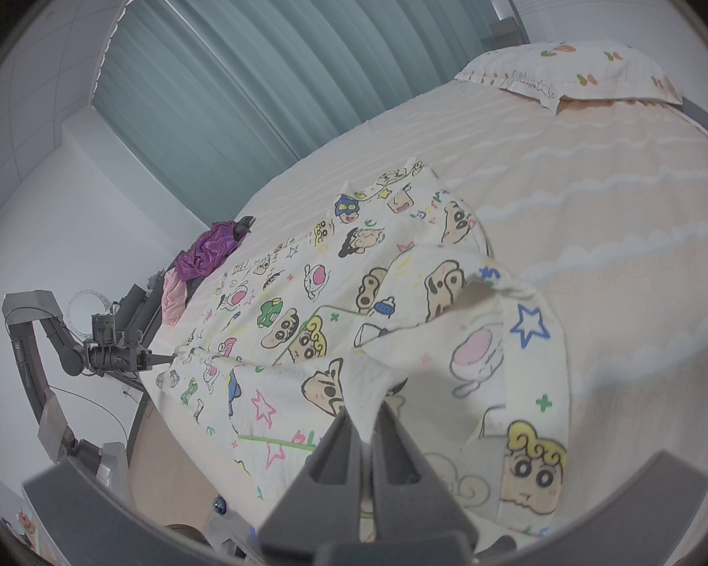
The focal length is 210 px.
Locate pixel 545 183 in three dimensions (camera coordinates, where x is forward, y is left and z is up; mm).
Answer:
(151, -183, 98)

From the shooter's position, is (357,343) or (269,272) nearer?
(357,343)

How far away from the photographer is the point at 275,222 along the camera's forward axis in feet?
1.837

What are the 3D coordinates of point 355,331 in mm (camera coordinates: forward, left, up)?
(176, -1, -40)

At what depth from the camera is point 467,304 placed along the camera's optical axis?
135mm

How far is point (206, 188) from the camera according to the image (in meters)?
1.869

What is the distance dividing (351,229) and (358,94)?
1.416 m

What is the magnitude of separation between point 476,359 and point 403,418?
2.25 inches

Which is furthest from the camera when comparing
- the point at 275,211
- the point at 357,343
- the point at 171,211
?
the point at 171,211

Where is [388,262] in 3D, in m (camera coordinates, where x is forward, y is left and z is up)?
(0.196, -0.032, 0.019)

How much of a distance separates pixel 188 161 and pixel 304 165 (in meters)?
1.603

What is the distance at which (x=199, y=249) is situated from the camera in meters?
0.671

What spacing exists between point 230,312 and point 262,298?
109 millimetres

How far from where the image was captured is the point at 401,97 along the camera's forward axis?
1.074m

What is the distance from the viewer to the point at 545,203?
14.0 cm

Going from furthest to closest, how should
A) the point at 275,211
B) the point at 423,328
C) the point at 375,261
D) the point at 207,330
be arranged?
the point at 275,211 → the point at 207,330 → the point at 375,261 → the point at 423,328

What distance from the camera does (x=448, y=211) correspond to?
18.9 cm

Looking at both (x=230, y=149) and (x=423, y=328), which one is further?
(x=230, y=149)

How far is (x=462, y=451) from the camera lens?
8.4cm

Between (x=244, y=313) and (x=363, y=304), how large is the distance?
0.227m

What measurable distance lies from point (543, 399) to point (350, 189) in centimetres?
33.3

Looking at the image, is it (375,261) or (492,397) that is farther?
(375,261)

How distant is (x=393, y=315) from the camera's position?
0.166m
